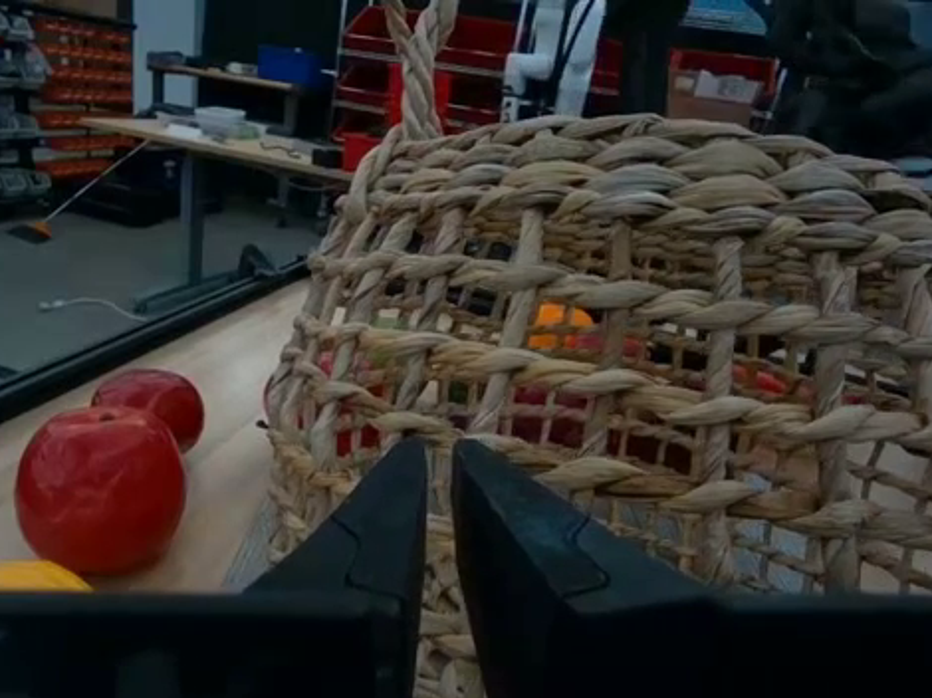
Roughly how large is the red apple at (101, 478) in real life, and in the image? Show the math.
Real size ~ 7.7 cm
Edges: (101, 407), (101, 574)
Apparent size = 574 - 407 = 167 px
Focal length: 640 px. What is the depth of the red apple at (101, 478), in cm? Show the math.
Distance = focal length * real size / apparent size = 640 * 7.7 / 167 = 29.5 cm
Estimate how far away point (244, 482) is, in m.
0.39
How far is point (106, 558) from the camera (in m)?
0.29
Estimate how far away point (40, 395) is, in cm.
42.8
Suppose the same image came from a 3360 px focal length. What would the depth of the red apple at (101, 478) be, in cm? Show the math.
Distance = focal length * real size / apparent size = 3360 * 7.7 / 167 = 154.9 cm
